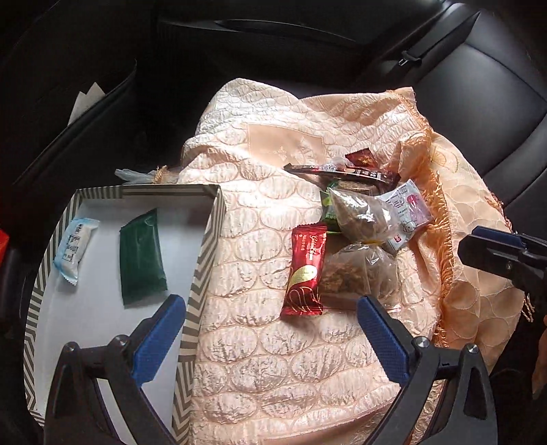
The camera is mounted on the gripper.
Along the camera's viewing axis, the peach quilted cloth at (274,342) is fifteen centimetres out.
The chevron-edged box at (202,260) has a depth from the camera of fifteen centimetres.
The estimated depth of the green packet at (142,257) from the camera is seventeen centimetres.
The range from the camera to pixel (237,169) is twenty-four centimetres.
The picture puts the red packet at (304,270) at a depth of sixteen centimetres.
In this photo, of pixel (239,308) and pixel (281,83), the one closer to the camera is pixel (239,308).
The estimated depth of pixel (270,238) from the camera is nineteen centimetres.
